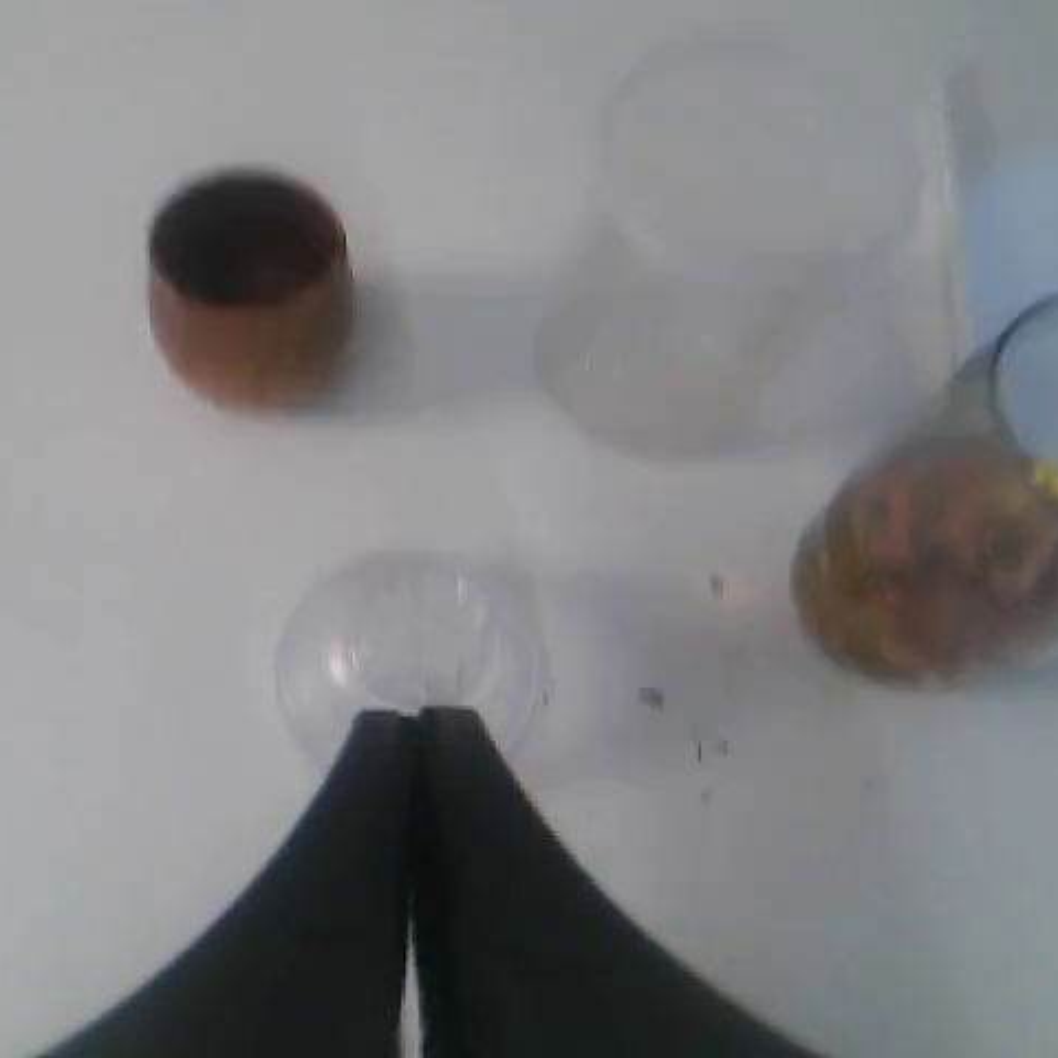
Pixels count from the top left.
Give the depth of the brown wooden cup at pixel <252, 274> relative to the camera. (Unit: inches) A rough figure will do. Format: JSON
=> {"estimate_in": 15}
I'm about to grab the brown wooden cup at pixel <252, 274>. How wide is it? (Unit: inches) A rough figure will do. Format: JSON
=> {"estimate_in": 3}
